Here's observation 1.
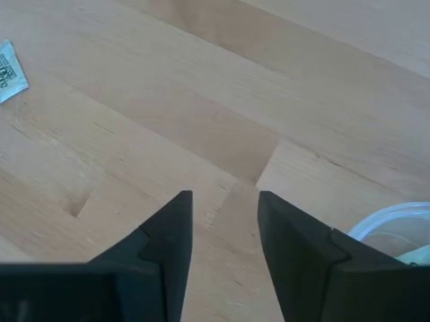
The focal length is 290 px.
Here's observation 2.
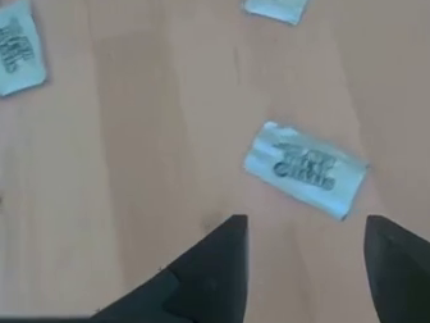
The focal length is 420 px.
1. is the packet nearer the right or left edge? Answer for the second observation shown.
right
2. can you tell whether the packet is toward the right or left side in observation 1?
right
